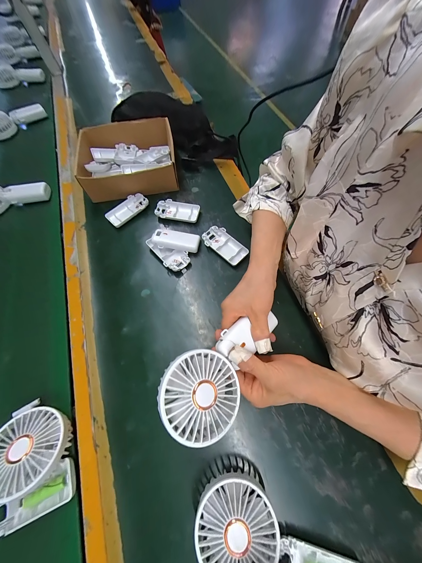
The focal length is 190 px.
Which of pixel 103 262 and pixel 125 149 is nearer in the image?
pixel 103 262

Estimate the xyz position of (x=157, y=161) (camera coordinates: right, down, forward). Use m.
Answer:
(-0.128, -0.286, 0.464)

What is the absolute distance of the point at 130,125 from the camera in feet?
1.621

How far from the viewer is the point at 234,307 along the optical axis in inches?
9.84

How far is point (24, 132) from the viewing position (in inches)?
25.54

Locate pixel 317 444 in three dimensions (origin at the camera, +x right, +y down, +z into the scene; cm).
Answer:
(14.4, 22.0, 26.1)

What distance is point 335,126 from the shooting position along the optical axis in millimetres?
215

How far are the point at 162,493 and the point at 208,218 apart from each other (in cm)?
45.3

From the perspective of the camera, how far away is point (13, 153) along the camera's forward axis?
25.98 inches

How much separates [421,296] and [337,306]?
7.8 cm

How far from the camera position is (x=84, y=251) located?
1.316ft

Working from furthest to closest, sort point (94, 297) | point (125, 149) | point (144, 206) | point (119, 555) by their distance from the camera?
point (125, 149) > point (144, 206) > point (94, 297) > point (119, 555)

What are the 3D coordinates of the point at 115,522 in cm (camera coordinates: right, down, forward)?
(-11.5, 28.9, 23.4)

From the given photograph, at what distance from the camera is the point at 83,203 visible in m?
0.467

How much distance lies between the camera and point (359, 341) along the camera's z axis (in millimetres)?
212

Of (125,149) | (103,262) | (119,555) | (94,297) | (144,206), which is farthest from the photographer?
(125,149)

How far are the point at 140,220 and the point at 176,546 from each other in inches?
20.16

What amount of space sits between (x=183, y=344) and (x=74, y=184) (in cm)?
49.3

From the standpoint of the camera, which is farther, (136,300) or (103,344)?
(136,300)

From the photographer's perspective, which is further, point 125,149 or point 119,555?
point 125,149

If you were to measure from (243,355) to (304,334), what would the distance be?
0.485ft

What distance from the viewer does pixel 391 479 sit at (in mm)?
245

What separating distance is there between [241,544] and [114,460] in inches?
6.85
